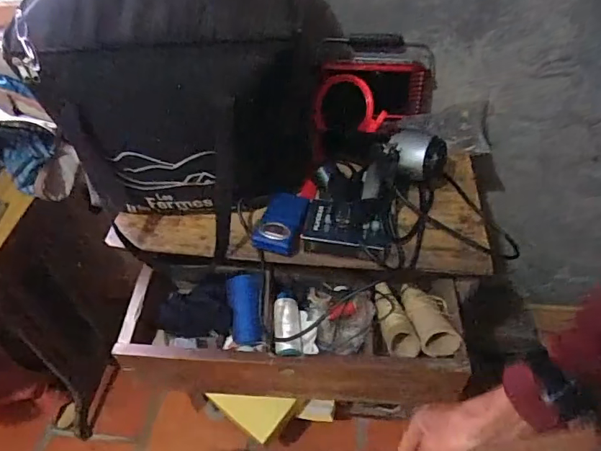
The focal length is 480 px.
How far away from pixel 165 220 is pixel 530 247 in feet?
3.183

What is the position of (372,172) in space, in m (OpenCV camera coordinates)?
(0.115, -0.085, 0.781)

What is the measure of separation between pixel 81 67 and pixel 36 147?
1.579ft

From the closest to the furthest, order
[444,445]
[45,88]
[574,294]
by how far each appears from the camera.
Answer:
[444,445], [45,88], [574,294]

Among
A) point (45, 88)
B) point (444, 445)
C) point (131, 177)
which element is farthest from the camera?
point (131, 177)

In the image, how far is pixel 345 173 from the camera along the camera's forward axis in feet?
2.892

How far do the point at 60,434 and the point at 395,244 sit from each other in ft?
4.018

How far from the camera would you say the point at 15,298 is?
109.9 cm

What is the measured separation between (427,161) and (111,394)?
1154mm

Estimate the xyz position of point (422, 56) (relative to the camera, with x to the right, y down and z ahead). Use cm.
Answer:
(23.0, -31.8, 91.8)

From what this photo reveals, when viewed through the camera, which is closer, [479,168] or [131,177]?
[131,177]

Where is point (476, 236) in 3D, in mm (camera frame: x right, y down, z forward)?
(278, 18, 773)

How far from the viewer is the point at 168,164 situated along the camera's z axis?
2.260ft

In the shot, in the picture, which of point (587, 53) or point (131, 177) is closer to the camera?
point (131, 177)

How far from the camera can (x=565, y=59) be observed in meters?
0.921

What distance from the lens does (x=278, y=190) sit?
0.810 meters

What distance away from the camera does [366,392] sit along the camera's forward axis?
78.3 cm

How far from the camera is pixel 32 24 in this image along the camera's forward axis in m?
0.587

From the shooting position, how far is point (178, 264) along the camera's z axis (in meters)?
0.819

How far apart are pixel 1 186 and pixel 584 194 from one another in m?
1.297

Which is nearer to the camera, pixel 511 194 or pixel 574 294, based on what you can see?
pixel 511 194

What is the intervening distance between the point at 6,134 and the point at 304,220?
71.7cm

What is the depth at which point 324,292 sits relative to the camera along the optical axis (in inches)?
33.67
